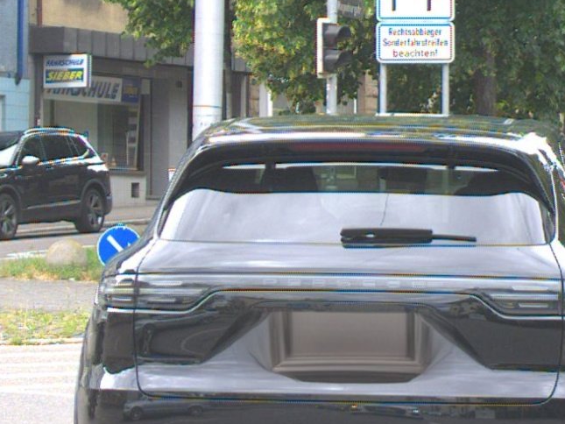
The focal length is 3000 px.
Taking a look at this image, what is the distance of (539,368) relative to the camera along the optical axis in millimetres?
9434

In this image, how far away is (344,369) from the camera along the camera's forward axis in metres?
9.47

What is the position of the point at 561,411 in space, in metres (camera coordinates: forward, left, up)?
(9.43, -0.87, -0.62)

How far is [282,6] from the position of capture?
35.1 meters

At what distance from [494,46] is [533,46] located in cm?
109

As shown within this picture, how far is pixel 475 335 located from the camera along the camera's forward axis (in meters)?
9.26

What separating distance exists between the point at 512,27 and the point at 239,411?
26675 millimetres

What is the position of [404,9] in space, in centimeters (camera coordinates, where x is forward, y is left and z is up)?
(3410, -138, 229)

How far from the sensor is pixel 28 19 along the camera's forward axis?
171ft

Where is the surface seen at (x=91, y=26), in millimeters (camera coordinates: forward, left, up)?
(55923, 3565, 3435)

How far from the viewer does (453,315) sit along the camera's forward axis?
9340mm

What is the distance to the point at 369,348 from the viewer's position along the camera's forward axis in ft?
30.8

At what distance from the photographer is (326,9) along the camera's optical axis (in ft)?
115

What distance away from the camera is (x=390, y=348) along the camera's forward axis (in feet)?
30.7

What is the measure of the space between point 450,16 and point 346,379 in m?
24.9
